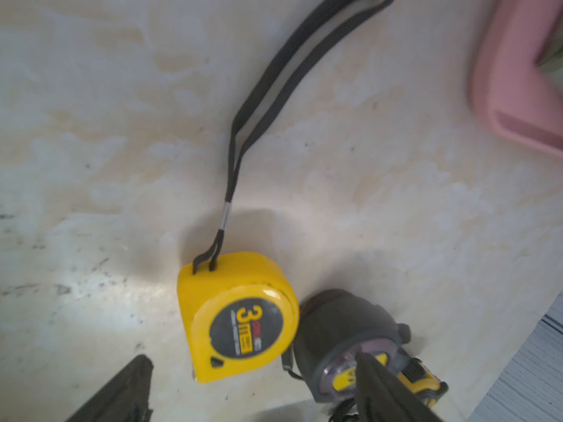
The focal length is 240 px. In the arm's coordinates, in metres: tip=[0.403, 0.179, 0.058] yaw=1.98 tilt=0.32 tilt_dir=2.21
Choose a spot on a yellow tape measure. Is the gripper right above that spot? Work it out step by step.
Yellow tape measure: pixel (237, 317)
Where the gripper would land: (247, 331)
Error right in the image ≈ -0.004 m
Error up in the image ≈ 0.009 m
Image right, in the arm's axes = (cos(yaw), sin(yaw)) = (cos(1.98), sin(1.98)) = (-0.398, 0.917)
Image up, in the arm's axes = (-sin(yaw), cos(yaw)) = (-0.917, -0.398)
Move = error right × image right + error up × image up = -0.004 × (-0.398, 0.917) + 0.009 × (-0.917, -0.398) = (-0.007, -0.007) m
New position = tip + move = (0.403, 0.179) + (-0.007, -0.007) = (0.396, 0.172) m
Distance to move = √((-0.007)² + (-0.007)²) = 0.010 m
Lined up (within 0.02 m)? 0.010 < 0.02, so yes
